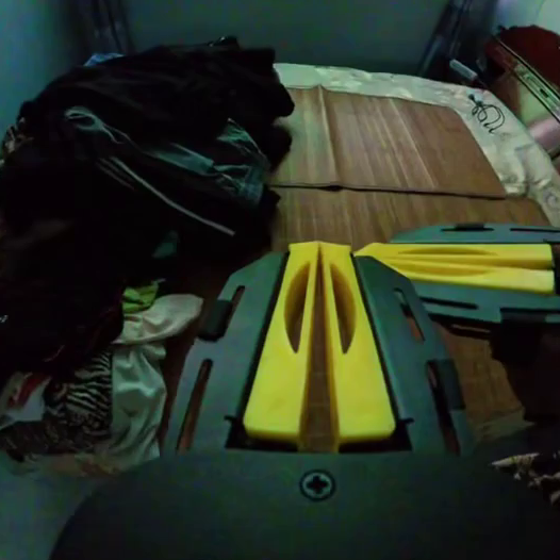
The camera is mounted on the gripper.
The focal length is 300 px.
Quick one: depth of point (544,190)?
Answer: Maybe 1252 millimetres.
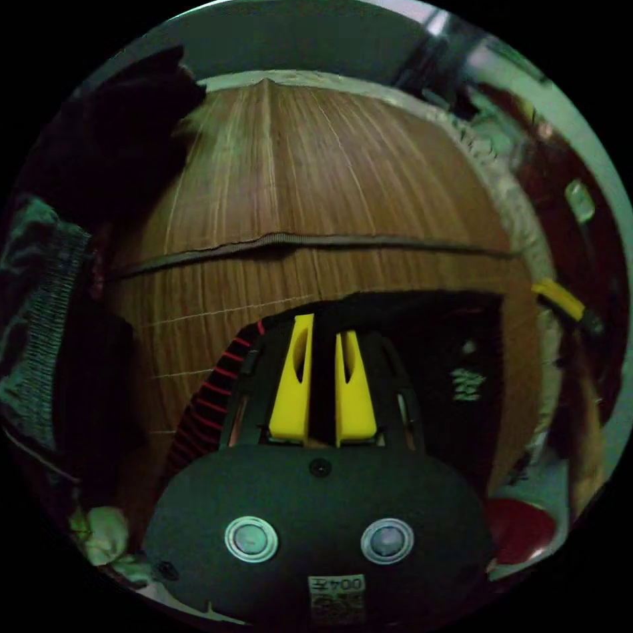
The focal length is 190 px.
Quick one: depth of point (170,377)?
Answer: Maybe 229 millimetres.
